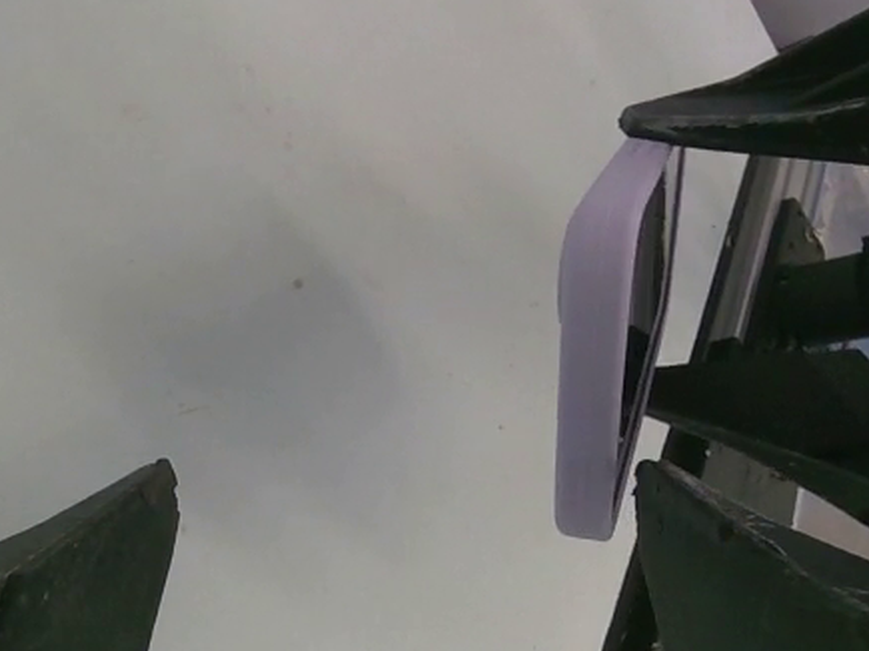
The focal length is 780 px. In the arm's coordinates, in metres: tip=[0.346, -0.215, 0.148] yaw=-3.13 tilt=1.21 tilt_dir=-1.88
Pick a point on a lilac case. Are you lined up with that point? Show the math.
Lilac case: pixel (620, 236)
Where the gripper would land if it went straight down: (133, 518)
Gap right in the image ≈ 0.016 m
Gap up in the image ≈ 0.042 m
Image right, in the arm's axes = (cos(yaw), sin(yaw)) = (cos(-3.13), sin(-3.13)) = (-1.000, -0.012)
Image up, in the arm's axes = (-sin(yaw), cos(yaw)) = (0.012, -1.000)
Move = gap right × image right + gap up × image up = 0.016 × (-1.000, -0.012) + 0.042 × (0.012, -1.000) = (-0.015, -0.042) m
Goal = tip + move = (0.346, -0.215) + (-0.015, -0.042) = (0.331, -0.257) m
Length of the move = √((-0.015)² + (-0.042)²) = 0.045 m
Lined up (within 0.02 m)? 0.045 ≥ 0.02, so no
